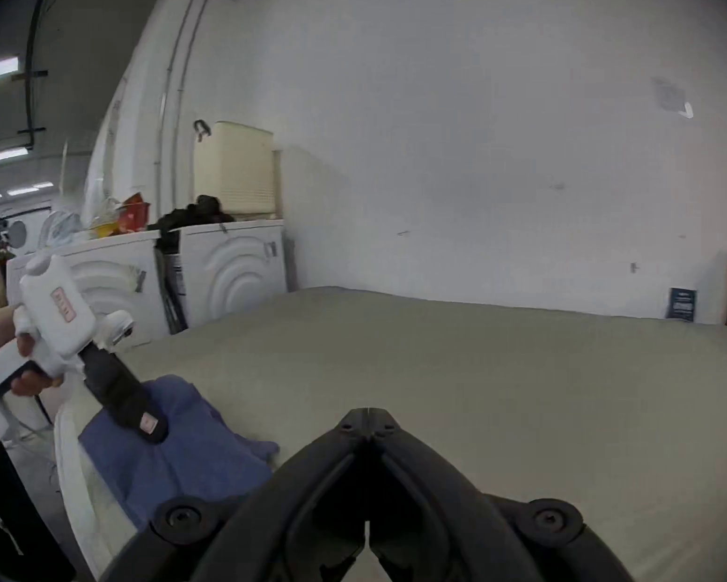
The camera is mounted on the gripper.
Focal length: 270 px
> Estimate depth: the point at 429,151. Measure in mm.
979 mm
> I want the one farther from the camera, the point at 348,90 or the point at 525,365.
The point at 348,90
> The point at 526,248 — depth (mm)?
880 mm
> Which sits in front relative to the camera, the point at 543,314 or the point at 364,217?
The point at 543,314
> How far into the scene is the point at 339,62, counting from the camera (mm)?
1052 mm
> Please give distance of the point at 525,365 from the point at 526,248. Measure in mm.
597 mm
